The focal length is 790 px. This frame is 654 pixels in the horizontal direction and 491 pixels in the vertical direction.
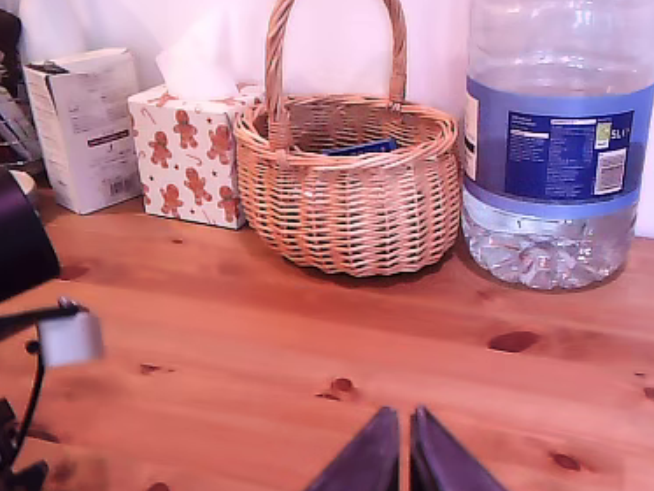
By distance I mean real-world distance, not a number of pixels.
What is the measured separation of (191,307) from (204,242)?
124mm

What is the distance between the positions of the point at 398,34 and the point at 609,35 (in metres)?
0.220

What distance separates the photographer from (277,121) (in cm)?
66.9

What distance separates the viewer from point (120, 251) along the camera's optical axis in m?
0.786

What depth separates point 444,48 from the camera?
0.745m

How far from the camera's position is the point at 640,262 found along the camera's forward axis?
70.9cm

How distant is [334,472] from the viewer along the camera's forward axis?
105 millimetres

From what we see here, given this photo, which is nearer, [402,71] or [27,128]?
[402,71]

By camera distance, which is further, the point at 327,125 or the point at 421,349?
the point at 327,125

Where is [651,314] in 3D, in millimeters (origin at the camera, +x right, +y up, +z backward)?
(265, -57, -631)

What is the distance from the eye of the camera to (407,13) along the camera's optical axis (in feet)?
2.440

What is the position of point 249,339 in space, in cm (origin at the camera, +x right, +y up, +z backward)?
(-6.1, -7.4, -63.2)

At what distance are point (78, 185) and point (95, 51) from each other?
0.139 metres

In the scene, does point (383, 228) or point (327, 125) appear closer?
point (383, 228)

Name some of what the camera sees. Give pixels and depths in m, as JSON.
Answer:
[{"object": "table", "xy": [607, 419], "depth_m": 0.518}, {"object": "gingerbread tissue box", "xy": [179, 151], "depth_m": 0.796}]

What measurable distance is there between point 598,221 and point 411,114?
21.5 centimetres

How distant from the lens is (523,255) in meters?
0.664

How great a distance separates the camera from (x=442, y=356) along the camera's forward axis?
0.595 metres
